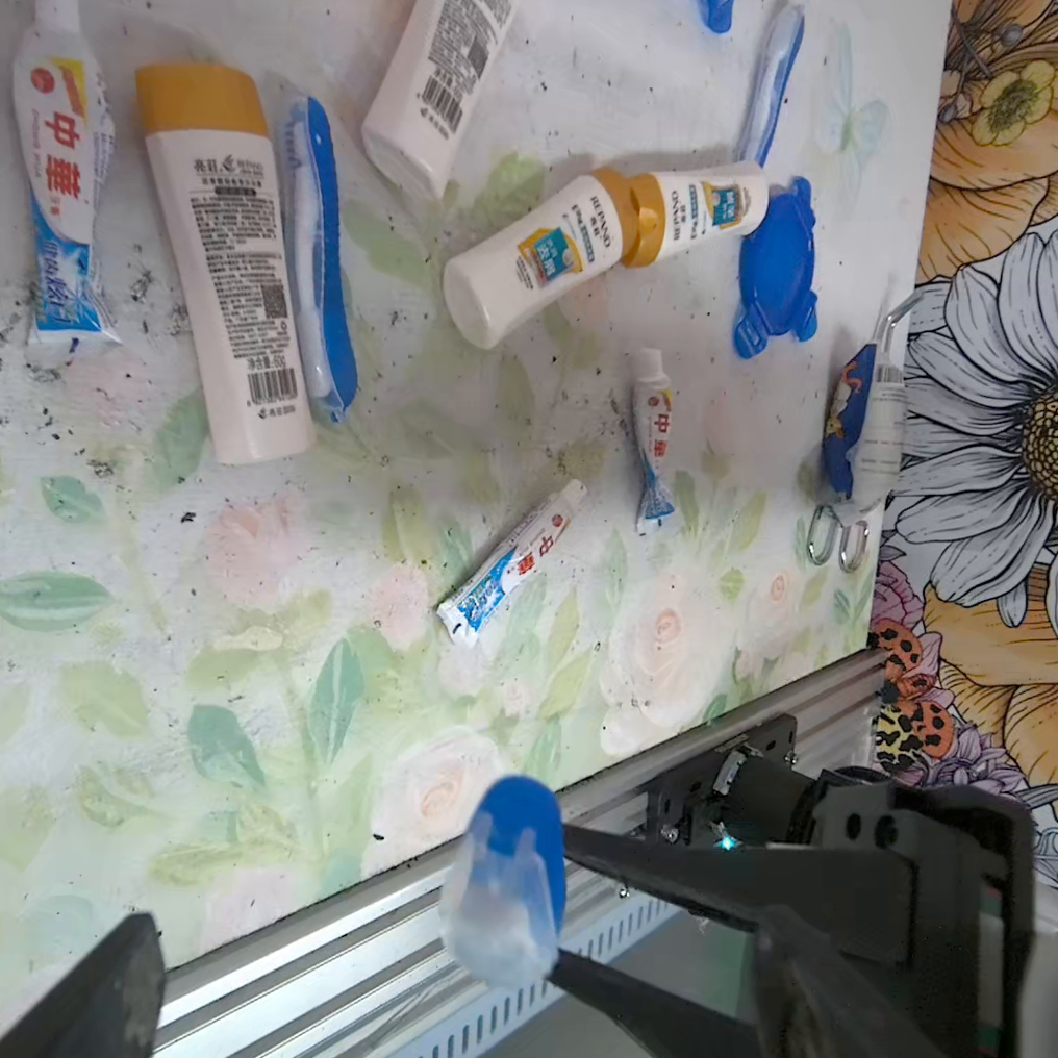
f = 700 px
In reality, the white bottle is 4 cm wide.
